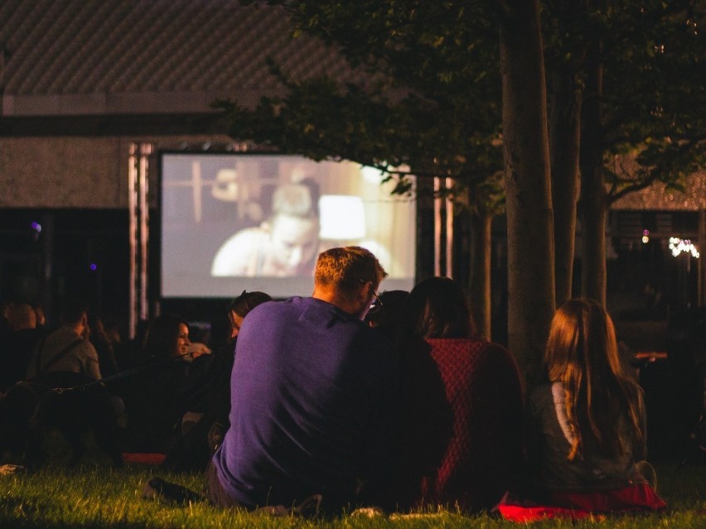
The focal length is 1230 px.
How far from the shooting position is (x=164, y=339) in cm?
1009

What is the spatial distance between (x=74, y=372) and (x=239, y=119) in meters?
6.85

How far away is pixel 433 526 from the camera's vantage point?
5555 millimetres

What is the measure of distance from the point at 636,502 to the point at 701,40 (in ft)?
28.9

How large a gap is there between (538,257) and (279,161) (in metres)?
14.5

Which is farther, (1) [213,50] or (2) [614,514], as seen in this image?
(1) [213,50]

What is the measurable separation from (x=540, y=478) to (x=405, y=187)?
973 centimetres

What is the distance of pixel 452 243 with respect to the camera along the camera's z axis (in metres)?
25.7

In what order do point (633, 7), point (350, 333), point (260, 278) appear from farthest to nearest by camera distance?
point (260, 278)
point (633, 7)
point (350, 333)

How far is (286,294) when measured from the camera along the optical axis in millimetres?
22516

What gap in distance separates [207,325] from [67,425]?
13.5 meters

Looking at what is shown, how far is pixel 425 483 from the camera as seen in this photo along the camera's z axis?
19.3ft

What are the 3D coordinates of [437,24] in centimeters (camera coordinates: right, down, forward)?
(83, -234, 1194)

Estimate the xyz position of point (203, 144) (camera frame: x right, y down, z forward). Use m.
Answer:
(-2.90, -2.33, 23.78)

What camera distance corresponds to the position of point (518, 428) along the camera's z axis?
5.88 metres

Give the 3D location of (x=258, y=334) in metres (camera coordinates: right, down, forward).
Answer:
(-0.44, 0.33, 5.69)

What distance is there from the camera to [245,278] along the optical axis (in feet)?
75.2

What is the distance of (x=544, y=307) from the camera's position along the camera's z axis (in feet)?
29.7

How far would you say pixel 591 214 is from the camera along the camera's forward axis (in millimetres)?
14719

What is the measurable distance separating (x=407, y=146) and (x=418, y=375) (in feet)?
35.3

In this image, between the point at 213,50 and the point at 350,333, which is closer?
the point at 350,333

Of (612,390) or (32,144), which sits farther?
(32,144)

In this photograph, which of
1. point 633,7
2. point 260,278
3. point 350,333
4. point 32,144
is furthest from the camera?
point 32,144
